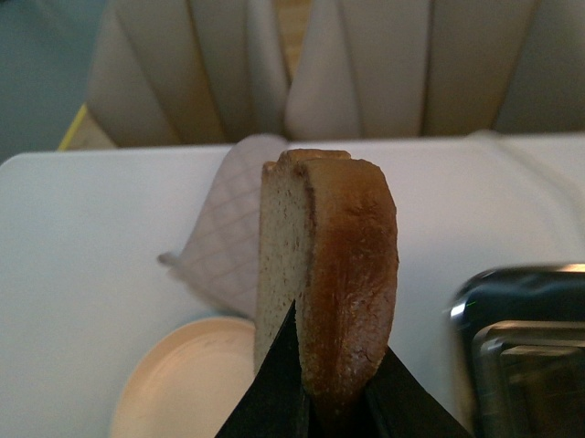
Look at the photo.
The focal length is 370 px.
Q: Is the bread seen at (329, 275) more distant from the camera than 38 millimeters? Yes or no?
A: yes
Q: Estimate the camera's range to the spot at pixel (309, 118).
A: 604 millimeters.
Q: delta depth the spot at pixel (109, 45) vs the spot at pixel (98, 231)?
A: Approximately 141 millimeters.
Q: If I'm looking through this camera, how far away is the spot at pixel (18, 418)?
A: The spot at pixel (18, 418) sits about 455 millimeters away.
